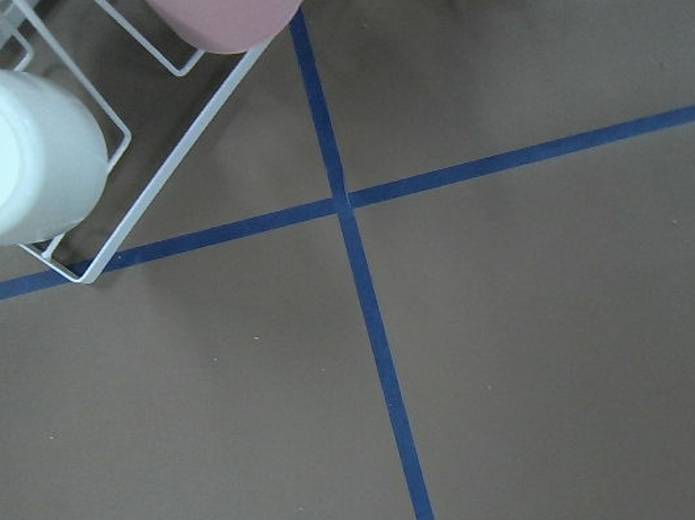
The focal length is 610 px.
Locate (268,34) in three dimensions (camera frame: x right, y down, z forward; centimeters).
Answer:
(-3.8, -10.8, 29.9)

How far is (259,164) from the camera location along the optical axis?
0.359 metres

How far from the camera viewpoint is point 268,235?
1.162ft

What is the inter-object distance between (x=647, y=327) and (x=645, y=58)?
160 millimetres

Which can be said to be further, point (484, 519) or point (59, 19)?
point (59, 19)

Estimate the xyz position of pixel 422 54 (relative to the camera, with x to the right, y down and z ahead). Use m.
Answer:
(0.044, -0.121, 0.365)

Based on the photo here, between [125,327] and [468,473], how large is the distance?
211 millimetres

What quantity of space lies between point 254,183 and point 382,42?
0.369 feet

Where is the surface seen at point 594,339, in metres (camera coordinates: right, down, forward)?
(0.142, 0.046, 0.346)

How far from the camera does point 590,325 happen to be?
13.66 inches

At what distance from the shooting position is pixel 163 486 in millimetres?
340

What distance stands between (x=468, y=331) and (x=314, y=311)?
89 millimetres

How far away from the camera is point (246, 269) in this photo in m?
0.352

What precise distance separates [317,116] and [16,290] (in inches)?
7.80

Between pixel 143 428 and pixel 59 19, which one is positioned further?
pixel 59 19

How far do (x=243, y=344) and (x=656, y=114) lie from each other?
0.907 ft

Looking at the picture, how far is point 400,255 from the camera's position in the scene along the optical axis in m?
0.352

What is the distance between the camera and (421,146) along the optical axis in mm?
359

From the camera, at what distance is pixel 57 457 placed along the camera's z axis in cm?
34.2

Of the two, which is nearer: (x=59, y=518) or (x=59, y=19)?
(x=59, y=518)

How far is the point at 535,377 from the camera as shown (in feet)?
1.129
